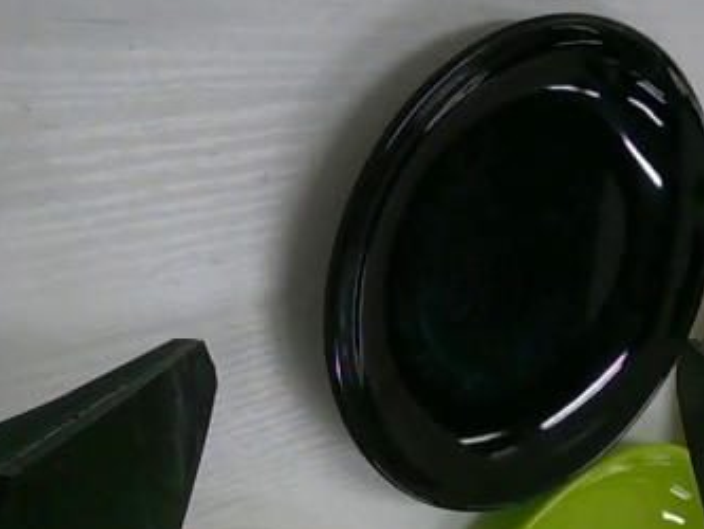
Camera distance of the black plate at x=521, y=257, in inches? 9.7 in
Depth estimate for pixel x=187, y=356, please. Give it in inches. 5.6 in
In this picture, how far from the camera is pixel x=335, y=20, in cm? 20.2 cm
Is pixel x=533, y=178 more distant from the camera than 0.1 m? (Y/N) Y
